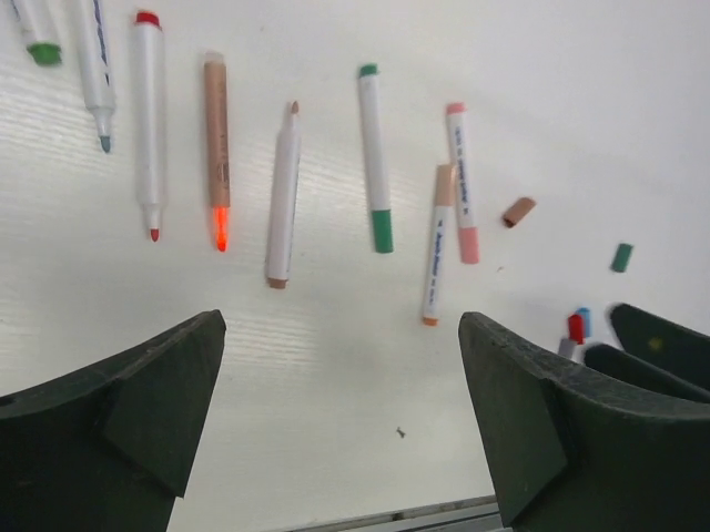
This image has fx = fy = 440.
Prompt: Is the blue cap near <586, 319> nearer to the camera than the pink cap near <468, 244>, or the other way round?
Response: the pink cap

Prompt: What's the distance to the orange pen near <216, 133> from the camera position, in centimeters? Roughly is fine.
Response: 24 cm

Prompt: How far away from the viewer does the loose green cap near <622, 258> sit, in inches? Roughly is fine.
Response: 18 in

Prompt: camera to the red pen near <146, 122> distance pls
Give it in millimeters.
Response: 220 mm

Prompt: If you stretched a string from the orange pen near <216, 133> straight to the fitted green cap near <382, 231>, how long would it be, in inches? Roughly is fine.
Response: 5 in

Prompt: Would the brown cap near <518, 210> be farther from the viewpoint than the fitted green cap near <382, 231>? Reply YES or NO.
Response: YES

